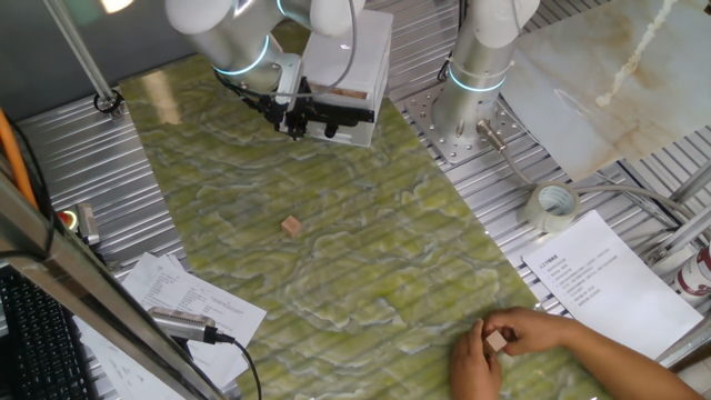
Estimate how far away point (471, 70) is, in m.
1.072
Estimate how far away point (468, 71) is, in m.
1.079
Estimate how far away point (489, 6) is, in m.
0.920
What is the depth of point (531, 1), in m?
0.914
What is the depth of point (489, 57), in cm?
103.1
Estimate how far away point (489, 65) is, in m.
1.049
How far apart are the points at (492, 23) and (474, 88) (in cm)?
17.7
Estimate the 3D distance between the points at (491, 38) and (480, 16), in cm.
6.2
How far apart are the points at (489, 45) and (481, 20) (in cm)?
6.6
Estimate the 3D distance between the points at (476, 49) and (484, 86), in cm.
10.3
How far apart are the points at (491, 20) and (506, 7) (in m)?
0.036
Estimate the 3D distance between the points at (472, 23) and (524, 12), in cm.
9.7
